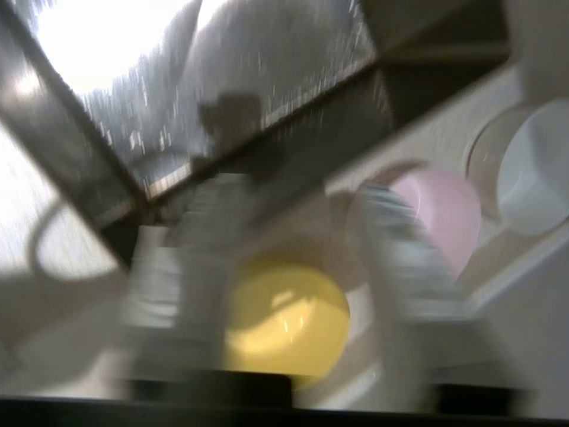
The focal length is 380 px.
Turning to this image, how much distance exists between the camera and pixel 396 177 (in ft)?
1.14

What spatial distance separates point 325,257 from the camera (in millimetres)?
358

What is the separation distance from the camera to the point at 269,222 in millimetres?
325

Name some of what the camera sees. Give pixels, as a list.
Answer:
- yellow bowl (286, 323)

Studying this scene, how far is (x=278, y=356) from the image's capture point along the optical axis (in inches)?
13.86

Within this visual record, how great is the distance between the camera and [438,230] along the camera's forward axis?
1.245 ft
